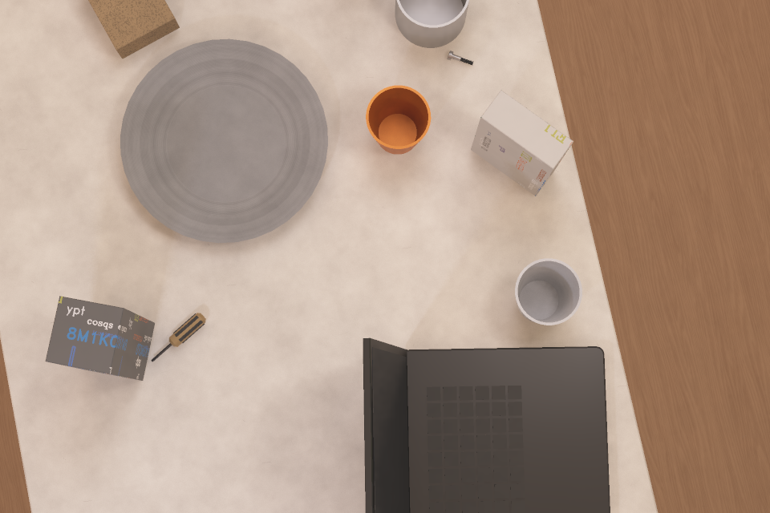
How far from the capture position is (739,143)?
102.81 inches

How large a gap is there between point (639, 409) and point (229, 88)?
120.1 cm

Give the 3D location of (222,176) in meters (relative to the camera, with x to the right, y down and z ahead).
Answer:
(-0.195, -0.096, 1.655)

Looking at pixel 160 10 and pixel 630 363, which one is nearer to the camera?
pixel 160 10

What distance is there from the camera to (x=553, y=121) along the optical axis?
5.473ft

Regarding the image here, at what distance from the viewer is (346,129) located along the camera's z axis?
5.468 feet

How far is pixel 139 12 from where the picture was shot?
1643 millimetres

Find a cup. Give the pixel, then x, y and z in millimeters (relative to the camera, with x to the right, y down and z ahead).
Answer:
(548, 292), at (194, 42, 1638)

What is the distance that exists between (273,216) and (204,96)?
0.568 ft

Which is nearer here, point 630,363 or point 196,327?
point 196,327

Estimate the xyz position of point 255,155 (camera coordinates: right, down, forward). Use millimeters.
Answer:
(-156, -121, 1658)

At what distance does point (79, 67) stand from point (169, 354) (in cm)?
36.8

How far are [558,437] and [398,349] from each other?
0.720 feet

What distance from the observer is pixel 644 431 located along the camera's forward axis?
2.542 metres

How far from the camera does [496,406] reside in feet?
5.287

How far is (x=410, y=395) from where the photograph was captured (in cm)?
161.4

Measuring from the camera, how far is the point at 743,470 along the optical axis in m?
2.534
